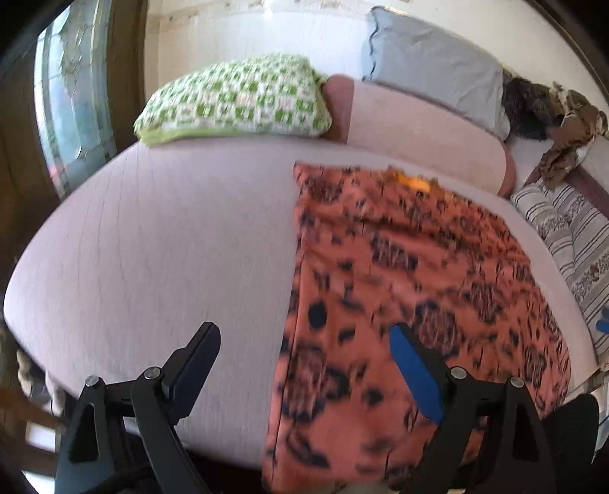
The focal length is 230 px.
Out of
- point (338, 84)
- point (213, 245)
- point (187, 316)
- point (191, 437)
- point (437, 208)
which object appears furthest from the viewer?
point (338, 84)

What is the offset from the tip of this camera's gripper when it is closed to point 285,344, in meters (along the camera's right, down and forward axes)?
(-0.015, 0.035, 0.051)

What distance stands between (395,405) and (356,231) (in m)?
0.205

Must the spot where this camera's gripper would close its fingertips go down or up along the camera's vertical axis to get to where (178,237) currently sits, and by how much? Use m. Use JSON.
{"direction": "up", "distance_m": 0.061}

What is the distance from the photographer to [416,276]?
0.813 feet

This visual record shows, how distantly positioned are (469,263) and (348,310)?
218 millimetres

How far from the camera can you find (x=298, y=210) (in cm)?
30.4

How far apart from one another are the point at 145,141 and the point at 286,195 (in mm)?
460

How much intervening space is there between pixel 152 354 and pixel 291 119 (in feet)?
1.864

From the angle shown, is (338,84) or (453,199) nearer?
(453,199)

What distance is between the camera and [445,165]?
2.038 feet

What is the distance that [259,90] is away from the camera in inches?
18.18

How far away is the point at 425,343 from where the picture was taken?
191 mm

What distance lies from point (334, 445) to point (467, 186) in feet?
2.593

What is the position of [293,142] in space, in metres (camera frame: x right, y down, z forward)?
(-0.027, -0.304, 0.552)

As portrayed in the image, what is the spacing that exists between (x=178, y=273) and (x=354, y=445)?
229 mm

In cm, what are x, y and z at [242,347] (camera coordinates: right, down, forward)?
(-5.1, 7.3, 18.1)

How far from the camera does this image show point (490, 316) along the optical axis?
0.210 meters

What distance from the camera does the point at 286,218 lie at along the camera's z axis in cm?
30.5

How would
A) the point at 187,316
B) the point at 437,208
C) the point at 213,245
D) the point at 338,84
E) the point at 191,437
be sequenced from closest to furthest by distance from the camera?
the point at 191,437, the point at 187,316, the point at 213,245, the point at 437,208, the point at 338,84

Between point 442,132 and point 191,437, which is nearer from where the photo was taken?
point 191,437

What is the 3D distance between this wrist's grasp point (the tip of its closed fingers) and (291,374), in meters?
0.065

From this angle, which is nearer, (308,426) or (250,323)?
(308,426)

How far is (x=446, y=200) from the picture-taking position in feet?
1.323

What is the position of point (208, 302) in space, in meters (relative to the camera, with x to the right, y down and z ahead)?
(-0.090, 0.040, 0.204)

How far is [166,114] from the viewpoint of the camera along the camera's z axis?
429 mm

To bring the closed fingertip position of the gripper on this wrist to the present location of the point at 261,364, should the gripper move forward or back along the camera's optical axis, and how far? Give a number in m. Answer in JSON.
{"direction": "forward", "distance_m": 0.043}
